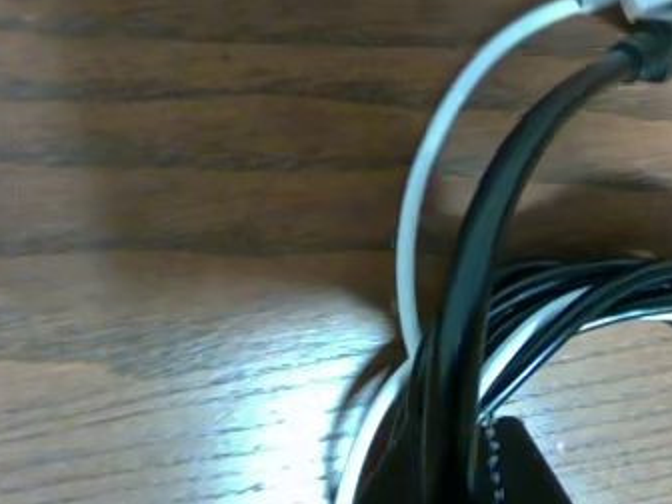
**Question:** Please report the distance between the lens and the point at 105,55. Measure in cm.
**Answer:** 10.9 cm

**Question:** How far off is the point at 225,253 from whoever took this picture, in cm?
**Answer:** 11.7 cm

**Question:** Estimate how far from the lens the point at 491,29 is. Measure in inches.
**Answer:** 4.3 in

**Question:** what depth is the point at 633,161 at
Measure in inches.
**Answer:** 4.6 in

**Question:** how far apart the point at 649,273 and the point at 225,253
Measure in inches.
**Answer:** 2.9 in

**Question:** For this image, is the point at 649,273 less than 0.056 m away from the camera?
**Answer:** no

